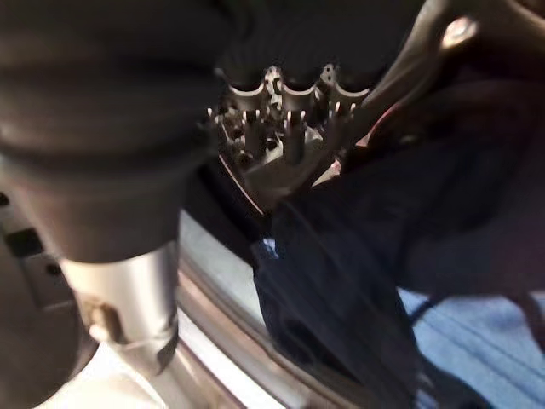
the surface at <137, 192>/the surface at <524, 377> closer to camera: surface at <137, 192>
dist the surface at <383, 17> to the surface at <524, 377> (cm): 16.8
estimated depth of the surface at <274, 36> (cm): 6.9
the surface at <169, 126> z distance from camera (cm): 6.0
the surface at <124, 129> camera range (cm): 5.5
